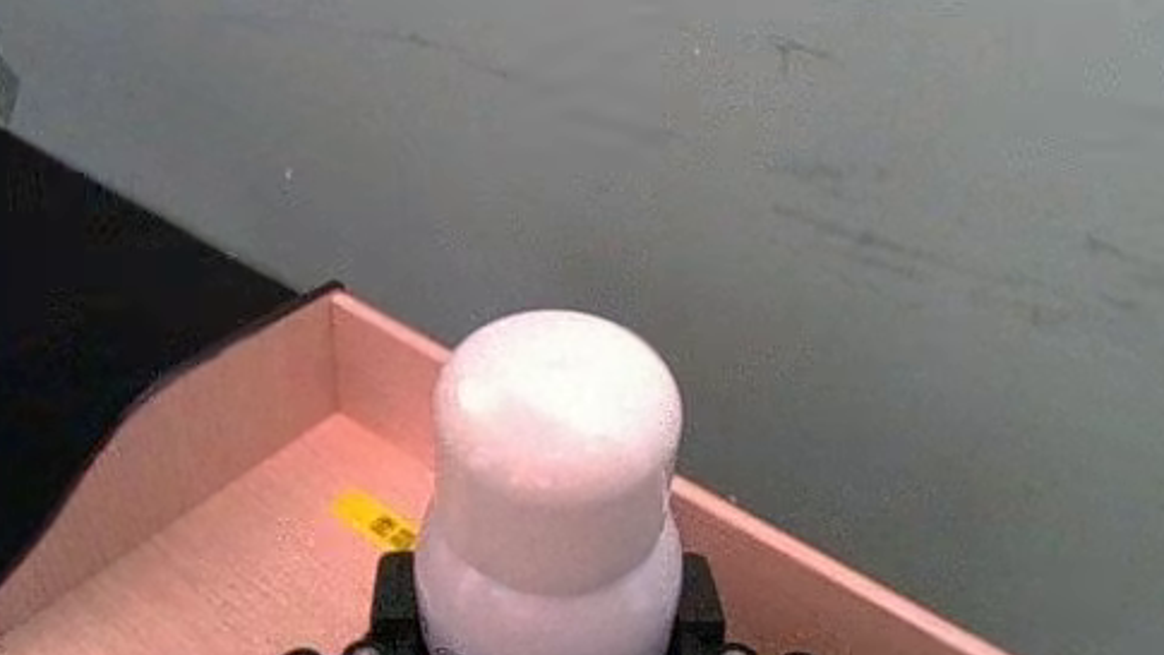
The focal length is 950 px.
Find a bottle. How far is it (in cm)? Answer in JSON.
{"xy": [546, 553], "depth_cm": 12.4}
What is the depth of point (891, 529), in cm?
37.6
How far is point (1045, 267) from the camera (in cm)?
29.6
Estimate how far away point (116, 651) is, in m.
0.272
